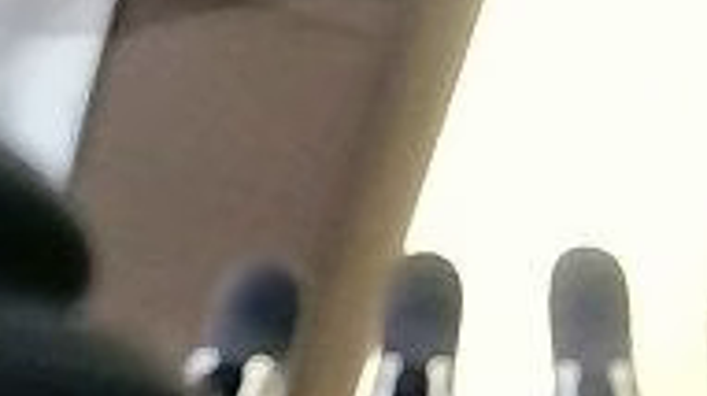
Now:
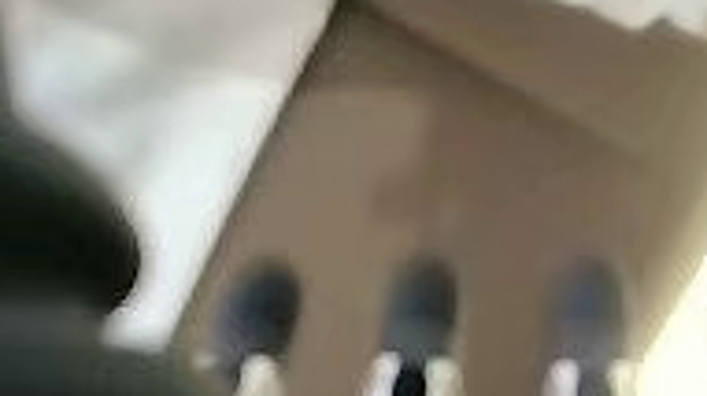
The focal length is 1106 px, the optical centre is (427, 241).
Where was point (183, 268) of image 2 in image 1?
hidden
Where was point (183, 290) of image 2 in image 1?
hidden
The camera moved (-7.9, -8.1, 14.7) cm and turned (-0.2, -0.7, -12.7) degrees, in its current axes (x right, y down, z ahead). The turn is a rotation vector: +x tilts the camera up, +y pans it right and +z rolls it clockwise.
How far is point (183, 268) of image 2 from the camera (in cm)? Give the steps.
Match in image 1: hidden, so can't triangulate
Estimated depth ≈ 43.9 cm
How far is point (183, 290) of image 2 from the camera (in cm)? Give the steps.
Match in image 1: hidden, so can't triangulate
Estimated depth ≈ 44.2 cm
